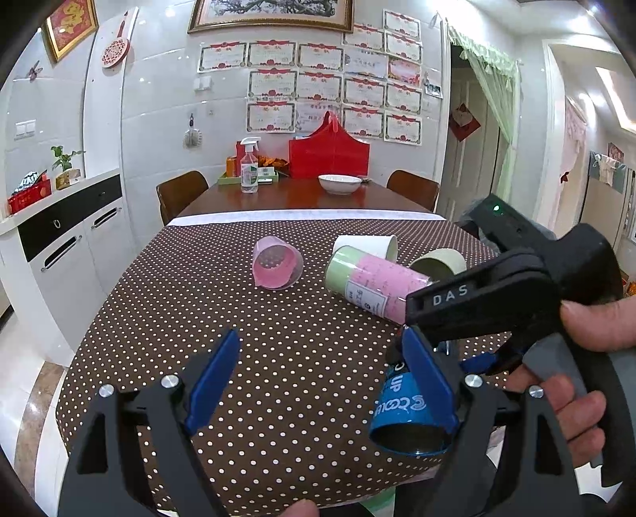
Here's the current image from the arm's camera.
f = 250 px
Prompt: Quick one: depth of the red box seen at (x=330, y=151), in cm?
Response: 115.8

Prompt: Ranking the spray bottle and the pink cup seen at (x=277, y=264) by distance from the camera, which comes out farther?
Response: spray bottle

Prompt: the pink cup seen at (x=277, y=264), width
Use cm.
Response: 6.9

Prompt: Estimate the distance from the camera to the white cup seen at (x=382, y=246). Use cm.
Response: 33.8

